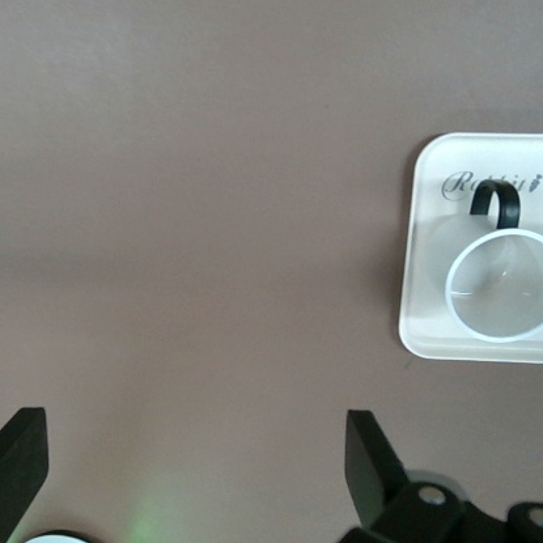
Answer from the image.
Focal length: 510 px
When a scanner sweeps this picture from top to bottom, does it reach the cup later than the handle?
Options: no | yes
yes

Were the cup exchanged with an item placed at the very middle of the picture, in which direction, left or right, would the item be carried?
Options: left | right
right

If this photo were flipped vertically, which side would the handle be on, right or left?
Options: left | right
right

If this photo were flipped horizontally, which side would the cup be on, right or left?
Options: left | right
left

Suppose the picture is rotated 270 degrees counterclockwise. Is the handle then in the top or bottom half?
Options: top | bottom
bottom

